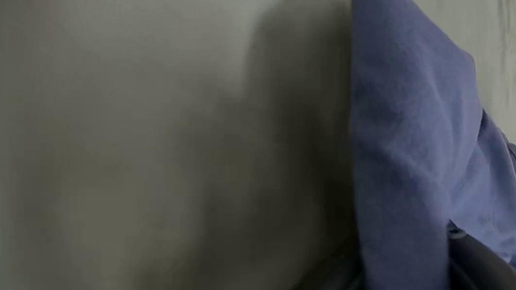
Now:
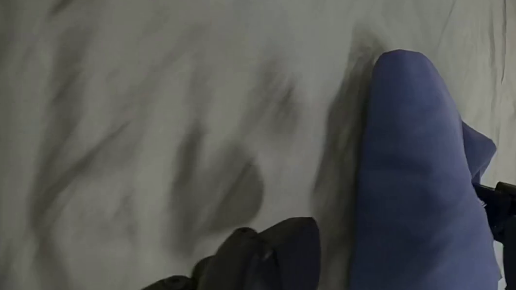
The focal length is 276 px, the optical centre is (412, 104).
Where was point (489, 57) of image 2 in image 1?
[497, 3]
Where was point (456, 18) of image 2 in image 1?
out of view
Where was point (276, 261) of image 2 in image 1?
on the gripper
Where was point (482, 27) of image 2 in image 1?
out of view
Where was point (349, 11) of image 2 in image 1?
out of view
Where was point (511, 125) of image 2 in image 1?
out of view
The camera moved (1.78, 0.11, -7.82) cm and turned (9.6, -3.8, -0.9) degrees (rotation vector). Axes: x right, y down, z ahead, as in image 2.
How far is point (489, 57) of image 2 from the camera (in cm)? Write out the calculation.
In image 1: (497, 3)
Lens distortion: too large to triangulate
Estimated depth ≈ 46.9 cm
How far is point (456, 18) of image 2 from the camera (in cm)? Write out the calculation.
In image 1: out of view, so can't triangulate
Estimated depth ≈ 36.8 cm
